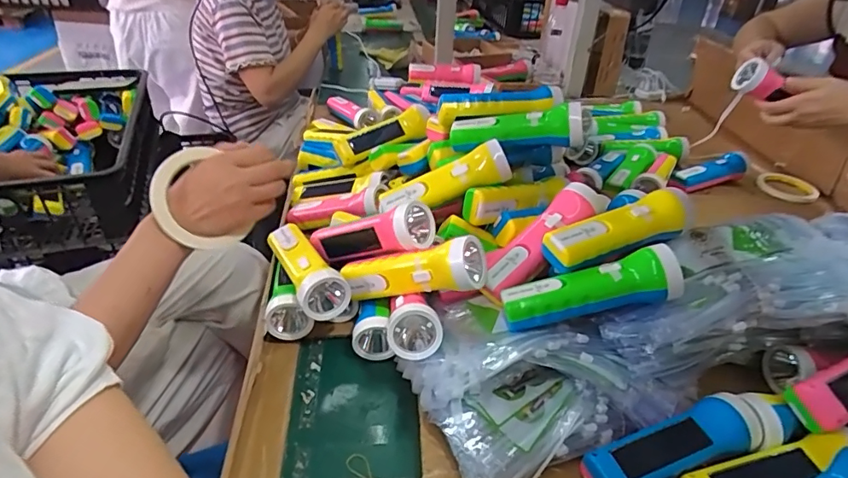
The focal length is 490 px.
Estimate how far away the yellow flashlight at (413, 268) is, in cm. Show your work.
Opposite edges: (340, 273), (486, 261)
Actual span ≈ 15.8 cm
Span in the image = sqrt((486 - 340)^2 + (273 - 261)^2) = 146 px
Distance = focal length * actual span / span in the image = 490 * 15.8 / 146 = 53.0 cm
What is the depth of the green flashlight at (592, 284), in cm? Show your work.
Opposite edges: (501, 307), (681, 268)
Actual span ≈ 17.7 cm
Span in the image = sqrt((681 - 501)^2 + (307 - 268)^2) = 184 px
Distance = focal length * actual span / span in the image = 490 * 17.7 / 184 = 47.1 cm
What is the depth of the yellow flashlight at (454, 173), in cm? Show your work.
Opposite edges: (379, 212), (504, 150)
Actual span ≈ 17.5 cm
Span in the image = sqrt((504 - 379)^2 + (212 - 150)^2) = 140 px
Distance = focal length * actual span / span in the image = 490 * 17.5 / 140 = 61.2 cm
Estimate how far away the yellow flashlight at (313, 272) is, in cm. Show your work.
Opposite edges: (271, 233), (341, 314)
Actual span ≈ 12.7 cm
Span in the image = sqrt((341 - 271)^2 + (314 - 233)^2) = 107 px
Distance = focal length * actual span / span in the image = 490 * 12.7 / 107 = 58.2 cm
